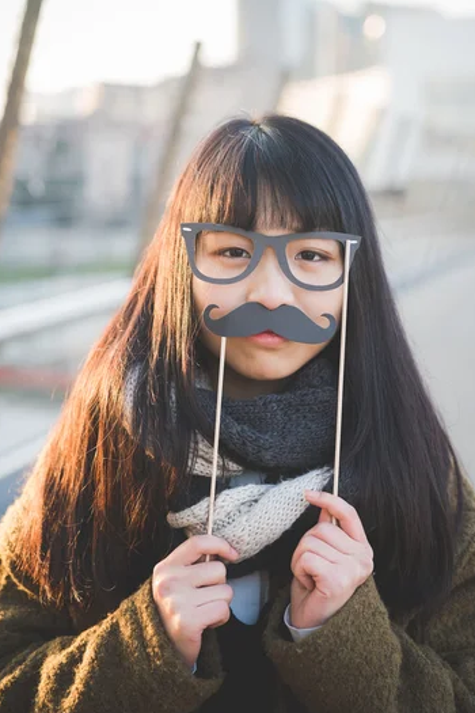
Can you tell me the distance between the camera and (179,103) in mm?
4214

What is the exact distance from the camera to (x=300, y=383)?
1572mm

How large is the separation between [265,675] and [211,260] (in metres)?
0.67

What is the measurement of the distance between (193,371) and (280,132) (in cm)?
41

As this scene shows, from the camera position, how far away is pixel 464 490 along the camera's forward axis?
168 cm

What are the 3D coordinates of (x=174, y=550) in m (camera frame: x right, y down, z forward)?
(-0.09, 0.29, 1.43)

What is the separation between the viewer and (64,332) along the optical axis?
3.57m

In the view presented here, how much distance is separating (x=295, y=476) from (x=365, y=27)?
2595 cm

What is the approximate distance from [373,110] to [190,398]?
23.5 ft

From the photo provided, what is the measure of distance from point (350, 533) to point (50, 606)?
541 millimetres

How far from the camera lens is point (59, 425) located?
1.72 m

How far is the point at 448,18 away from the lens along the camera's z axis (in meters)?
26.0

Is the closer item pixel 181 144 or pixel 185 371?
pixel 185 371

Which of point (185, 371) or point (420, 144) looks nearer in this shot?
point (185, 371)

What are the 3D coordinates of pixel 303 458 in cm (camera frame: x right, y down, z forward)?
(10, 16, 150)

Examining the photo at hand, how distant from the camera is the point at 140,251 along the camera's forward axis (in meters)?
4.38

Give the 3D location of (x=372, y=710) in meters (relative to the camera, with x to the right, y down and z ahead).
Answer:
(0.20, 0.51, 1.41)

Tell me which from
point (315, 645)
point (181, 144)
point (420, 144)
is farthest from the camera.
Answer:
point (420, 144)

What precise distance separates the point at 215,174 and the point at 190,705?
2.62 feet

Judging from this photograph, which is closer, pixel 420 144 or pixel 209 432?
pixel 209 432

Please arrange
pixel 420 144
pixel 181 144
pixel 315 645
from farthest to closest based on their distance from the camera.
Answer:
pixel 420 144
pixel 181 144
pixel 315 645

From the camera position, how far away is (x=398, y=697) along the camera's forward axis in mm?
1455

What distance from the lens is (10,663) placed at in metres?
1.55
